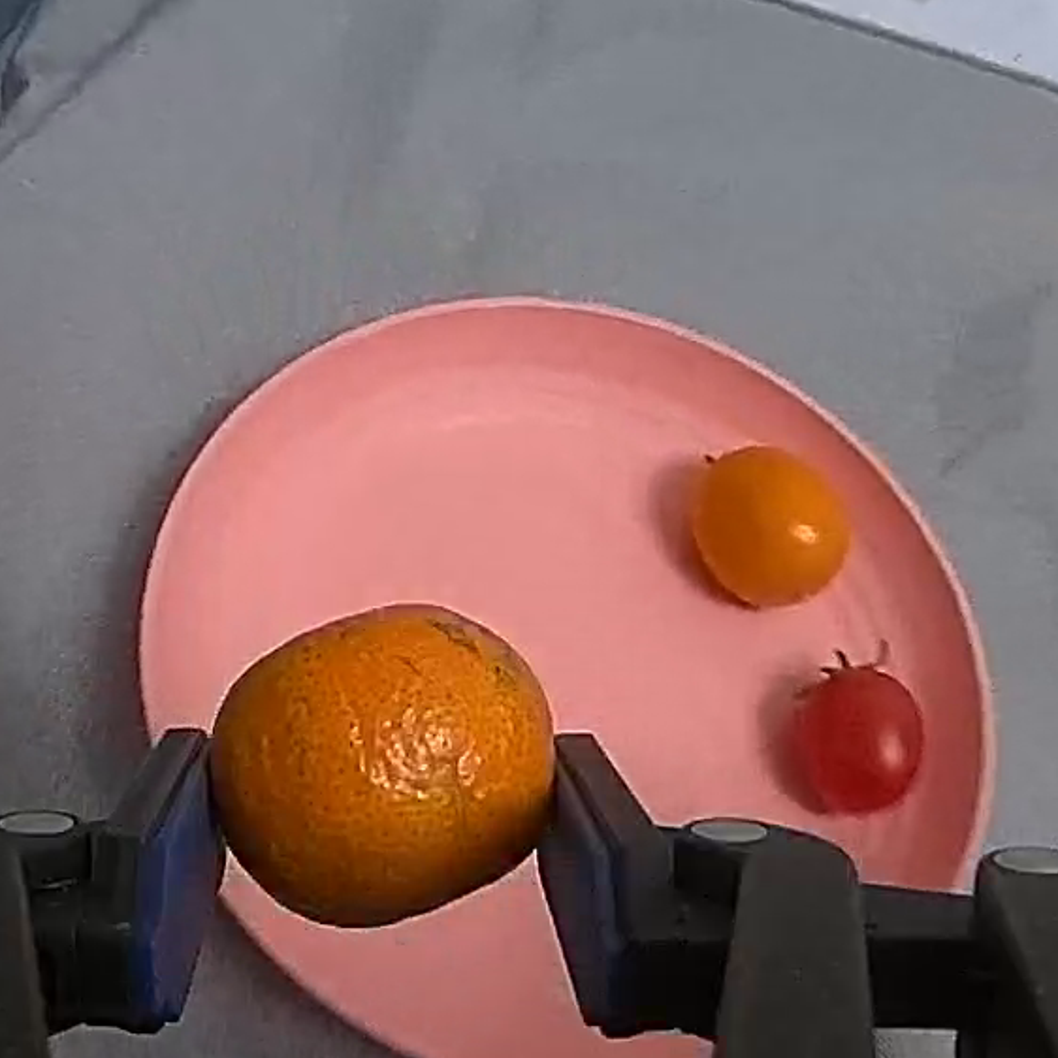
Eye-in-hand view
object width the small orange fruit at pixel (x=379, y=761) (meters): 0.03
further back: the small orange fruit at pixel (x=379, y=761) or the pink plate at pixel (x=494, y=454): pink plate
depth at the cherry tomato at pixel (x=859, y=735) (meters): 0.31
